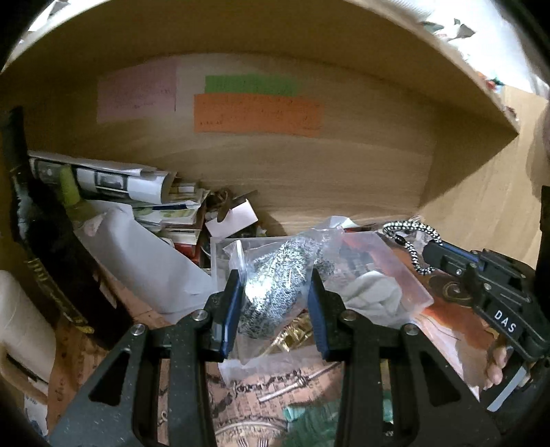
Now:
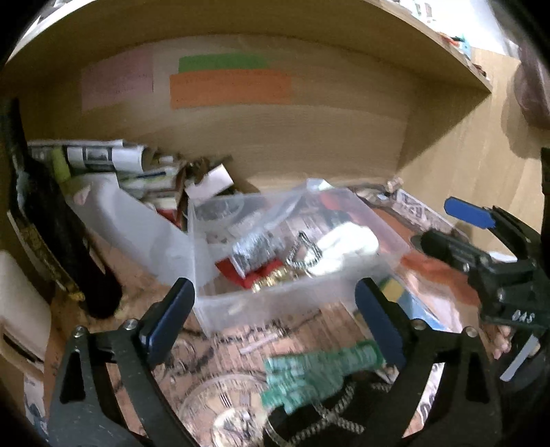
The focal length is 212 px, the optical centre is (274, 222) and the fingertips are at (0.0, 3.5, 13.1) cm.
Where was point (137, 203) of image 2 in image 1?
[153, 237]
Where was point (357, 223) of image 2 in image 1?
[380, 268]
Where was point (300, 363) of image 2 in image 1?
[319, 410]
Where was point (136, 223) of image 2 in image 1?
[151, 258]
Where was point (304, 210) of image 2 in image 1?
[328, 251]
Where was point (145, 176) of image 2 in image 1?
[163, 208]
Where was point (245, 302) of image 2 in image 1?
[266, 350]
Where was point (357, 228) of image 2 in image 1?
[383, 277]
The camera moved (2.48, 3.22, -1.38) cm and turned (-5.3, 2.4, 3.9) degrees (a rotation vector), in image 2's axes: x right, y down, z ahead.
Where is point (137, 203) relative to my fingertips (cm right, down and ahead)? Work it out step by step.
Same point in image 1: (153, 237)
Lens distortion: too large to triangulate
Depth ≈ 22.9 cm
Right of the camera ≈ -17.6 cm
Down from the camera ≈ -2.4 cm
From the fingertips = (right, down, depth) − fingertips = (-17.6, -2.4, 22.9) − (0.0, 3.5, 13.1) = (-17.6, -5.9, 9.8) cm
Between the fingers? no
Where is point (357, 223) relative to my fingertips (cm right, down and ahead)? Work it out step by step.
Same point in image 1: (380, 268)
Lens distortion: too large to triangulate
Depth ≈ 32.3 cm
Right of the camera ≈ 13.4 cm
Down from the camera ≈ 0.2 cm
From the fingertips = (right, down, depth) − fingertips = (13.4, 0.2, 32.3) − (0.0, 3.5, 13.1) = (13.4, -3.3, 19.2) cm
Between the fingers? no
